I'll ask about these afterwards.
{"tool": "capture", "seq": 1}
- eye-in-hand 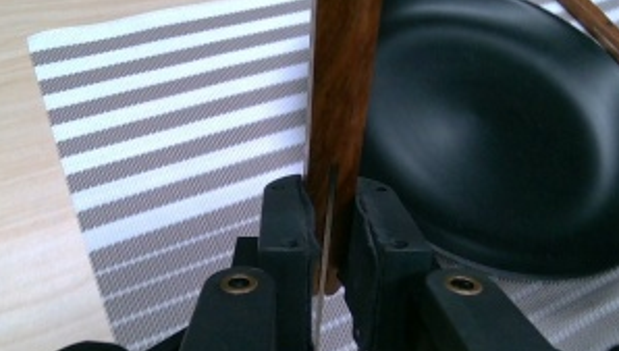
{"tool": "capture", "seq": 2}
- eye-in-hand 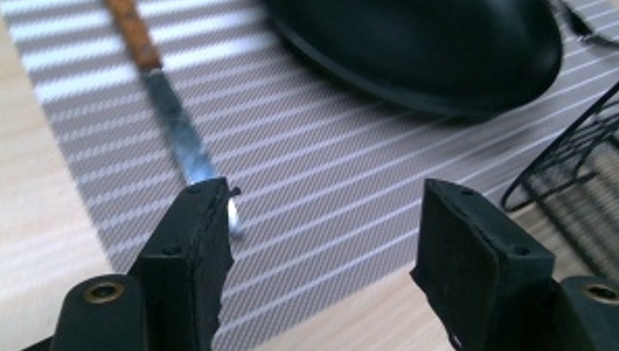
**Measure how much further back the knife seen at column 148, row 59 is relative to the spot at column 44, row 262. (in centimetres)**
6 cm

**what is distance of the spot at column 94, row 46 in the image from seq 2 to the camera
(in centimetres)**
24 cm

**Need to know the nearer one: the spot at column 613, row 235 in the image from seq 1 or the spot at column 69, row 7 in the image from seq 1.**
the spot at column 613, row 235 in the image from seq 1

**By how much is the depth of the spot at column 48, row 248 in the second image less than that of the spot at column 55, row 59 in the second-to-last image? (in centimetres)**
8 cm

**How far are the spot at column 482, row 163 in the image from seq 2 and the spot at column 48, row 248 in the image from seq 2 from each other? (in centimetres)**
23 cm

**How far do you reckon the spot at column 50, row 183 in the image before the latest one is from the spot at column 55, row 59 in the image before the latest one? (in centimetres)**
9 cm

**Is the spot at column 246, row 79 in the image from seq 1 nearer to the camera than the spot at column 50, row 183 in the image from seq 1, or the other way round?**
the spot at column 50, row 183 in the image from seq 1

